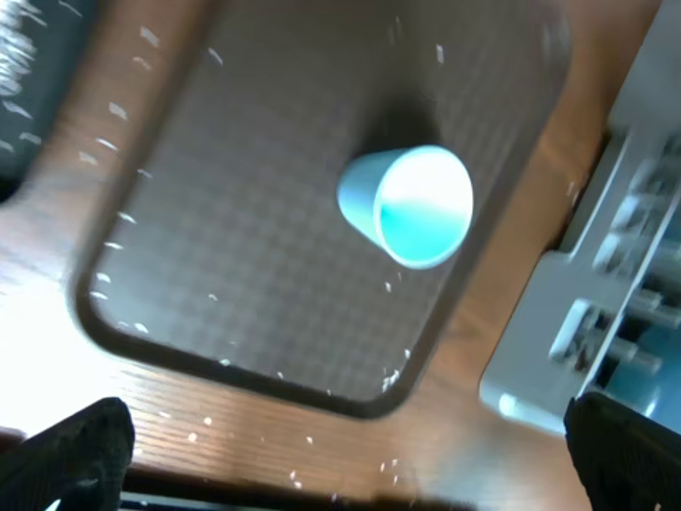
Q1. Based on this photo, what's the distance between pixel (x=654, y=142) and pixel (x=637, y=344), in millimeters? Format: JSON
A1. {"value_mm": 211}

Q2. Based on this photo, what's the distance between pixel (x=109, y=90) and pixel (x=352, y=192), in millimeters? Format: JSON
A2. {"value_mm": 168}

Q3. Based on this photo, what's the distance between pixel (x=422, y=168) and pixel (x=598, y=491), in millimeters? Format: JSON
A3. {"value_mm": 251}

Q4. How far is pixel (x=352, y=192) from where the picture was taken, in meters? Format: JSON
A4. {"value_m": 0.333}

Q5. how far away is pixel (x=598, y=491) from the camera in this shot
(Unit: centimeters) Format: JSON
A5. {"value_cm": 8.4}

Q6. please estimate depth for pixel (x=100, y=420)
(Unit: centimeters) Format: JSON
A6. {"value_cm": 8.5}

